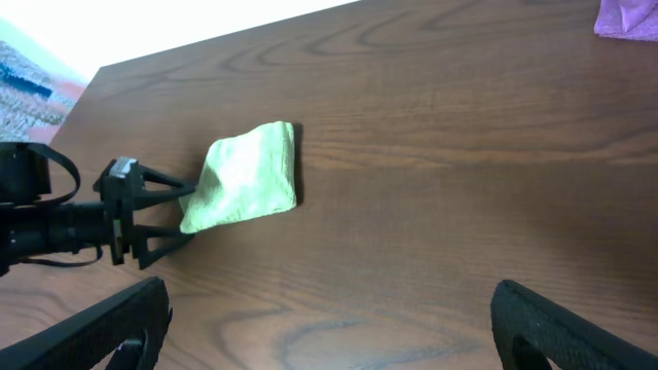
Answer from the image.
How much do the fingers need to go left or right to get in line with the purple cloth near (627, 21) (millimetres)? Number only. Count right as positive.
+311
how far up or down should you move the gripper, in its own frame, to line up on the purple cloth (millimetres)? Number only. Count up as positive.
+82
